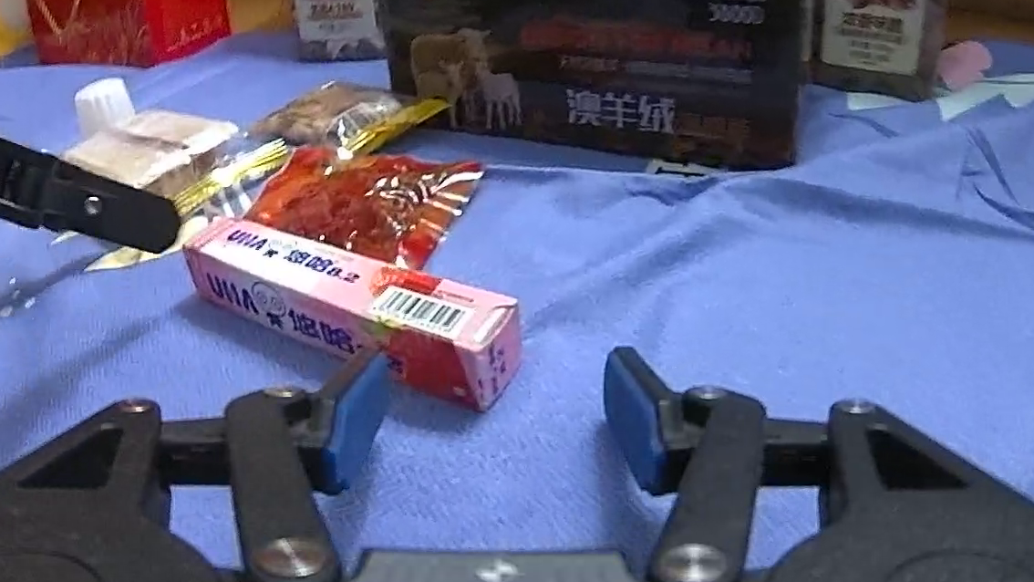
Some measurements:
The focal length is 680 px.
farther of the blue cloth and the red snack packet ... The red snack packet
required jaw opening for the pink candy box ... 2.9 centimetres
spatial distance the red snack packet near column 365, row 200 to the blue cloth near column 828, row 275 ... 16.8 centimetres
